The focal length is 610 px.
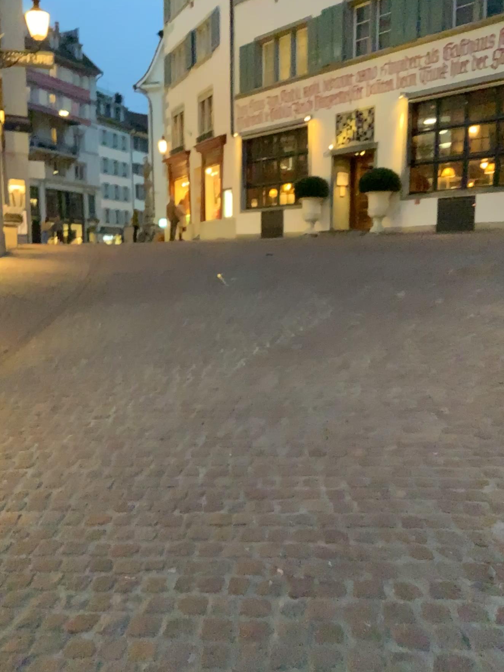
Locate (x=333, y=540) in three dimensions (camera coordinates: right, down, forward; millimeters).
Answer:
(306, 773, 2319)

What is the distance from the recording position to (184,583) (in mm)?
2094

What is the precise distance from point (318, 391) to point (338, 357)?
2.66 feet

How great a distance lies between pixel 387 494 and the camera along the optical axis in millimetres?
2659

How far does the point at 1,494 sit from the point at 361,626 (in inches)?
71.1

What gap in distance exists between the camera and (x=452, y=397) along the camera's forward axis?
3816 mm

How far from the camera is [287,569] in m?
2.15

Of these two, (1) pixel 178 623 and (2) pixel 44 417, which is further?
(2) pixel 44 417

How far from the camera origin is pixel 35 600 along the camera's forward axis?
205cm

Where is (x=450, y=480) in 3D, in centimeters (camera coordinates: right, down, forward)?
(89, 65, 277)

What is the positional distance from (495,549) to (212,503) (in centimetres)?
115

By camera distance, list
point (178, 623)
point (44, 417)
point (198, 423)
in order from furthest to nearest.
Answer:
point (44, 417) → point (198, 423) → point (178, 623)

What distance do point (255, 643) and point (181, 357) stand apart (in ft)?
10.9

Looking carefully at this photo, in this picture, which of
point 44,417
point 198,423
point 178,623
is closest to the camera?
point 178,623

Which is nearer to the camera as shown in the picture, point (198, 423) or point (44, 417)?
point (198, 423)

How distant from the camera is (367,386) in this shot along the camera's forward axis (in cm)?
411

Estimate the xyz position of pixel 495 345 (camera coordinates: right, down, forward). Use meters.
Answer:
(1.94, 0.08, 4.86)

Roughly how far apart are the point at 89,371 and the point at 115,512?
89.2 inches

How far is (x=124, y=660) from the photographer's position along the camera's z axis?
5.70ft

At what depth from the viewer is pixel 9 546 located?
2395mm

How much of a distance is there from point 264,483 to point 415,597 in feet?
3.28

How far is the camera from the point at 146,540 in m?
2.39
